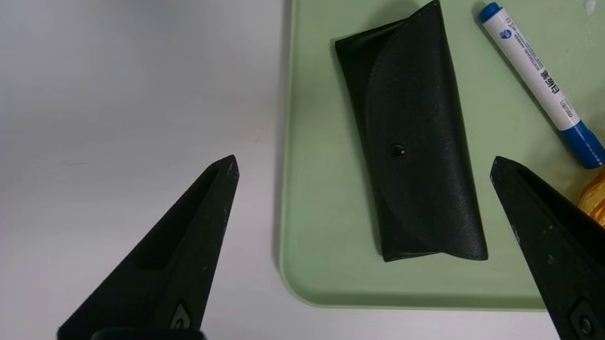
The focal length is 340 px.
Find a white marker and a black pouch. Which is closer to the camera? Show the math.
White marker: pixel (582, 141), depth ≈ 25.1 cm
Black pouch: pixel (395, 57), depth ≈ 21.8 cm
Compare the depths: 21.8 < 25.1
Closer: black pouch
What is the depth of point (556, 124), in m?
0.26
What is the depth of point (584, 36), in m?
0.26
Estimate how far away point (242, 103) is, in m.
0.25
